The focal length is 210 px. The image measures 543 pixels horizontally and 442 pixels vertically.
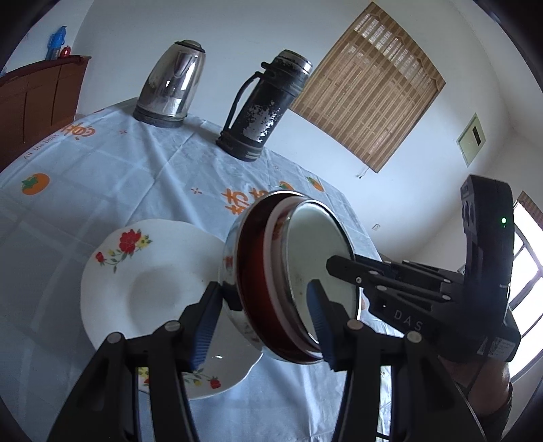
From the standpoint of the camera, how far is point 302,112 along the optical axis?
1600 millimetres

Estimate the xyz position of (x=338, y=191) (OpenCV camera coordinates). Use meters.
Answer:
(0.325, -0.180, 0.871)

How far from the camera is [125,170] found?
10.96 inches

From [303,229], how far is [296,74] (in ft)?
1.446

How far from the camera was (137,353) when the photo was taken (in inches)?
2.39

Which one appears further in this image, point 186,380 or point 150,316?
point 150,316

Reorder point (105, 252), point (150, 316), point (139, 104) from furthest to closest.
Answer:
point (139, 104) → point (150, 316) → point (105, 252)

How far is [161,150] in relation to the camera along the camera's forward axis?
374mm

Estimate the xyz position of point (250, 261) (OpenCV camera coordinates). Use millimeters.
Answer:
(-8, 15, 109)

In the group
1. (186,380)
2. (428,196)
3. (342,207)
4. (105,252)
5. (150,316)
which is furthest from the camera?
(428,196)

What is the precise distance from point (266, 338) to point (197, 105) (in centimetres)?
188.9

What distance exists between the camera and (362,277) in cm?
14.6

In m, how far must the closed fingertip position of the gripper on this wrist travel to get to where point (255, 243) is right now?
0.034

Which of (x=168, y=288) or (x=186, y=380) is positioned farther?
(x=168, y=288)

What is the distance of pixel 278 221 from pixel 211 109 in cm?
181.4

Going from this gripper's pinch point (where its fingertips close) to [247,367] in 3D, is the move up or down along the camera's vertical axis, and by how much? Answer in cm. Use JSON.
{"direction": "down", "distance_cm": 7.8}

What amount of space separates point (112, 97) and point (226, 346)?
231.6cm

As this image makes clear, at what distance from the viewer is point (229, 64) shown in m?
1.256

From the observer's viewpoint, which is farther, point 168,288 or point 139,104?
point 139,104

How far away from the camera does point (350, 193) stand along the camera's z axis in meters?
2.124

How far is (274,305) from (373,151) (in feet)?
7.246

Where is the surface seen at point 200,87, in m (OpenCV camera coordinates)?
(-0.550, -1.220, 1.375)

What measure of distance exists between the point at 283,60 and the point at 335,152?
1623mm

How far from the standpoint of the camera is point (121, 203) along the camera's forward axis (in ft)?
0.779

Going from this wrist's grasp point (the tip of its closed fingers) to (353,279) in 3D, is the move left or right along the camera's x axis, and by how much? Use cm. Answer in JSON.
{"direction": "right", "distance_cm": 7.2}

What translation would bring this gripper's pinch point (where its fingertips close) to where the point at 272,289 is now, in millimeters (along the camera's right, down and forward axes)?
(4, -6, -29)

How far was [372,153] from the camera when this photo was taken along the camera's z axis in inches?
71.73
